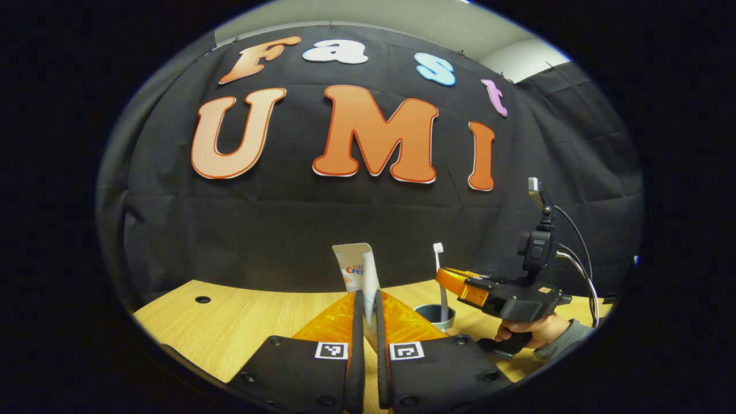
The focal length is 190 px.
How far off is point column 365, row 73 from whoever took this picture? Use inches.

17.7

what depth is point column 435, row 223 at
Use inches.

23.3

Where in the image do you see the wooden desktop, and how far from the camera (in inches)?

column 247, row 316, 12.8in

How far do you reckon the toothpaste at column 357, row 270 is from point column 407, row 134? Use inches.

19.9

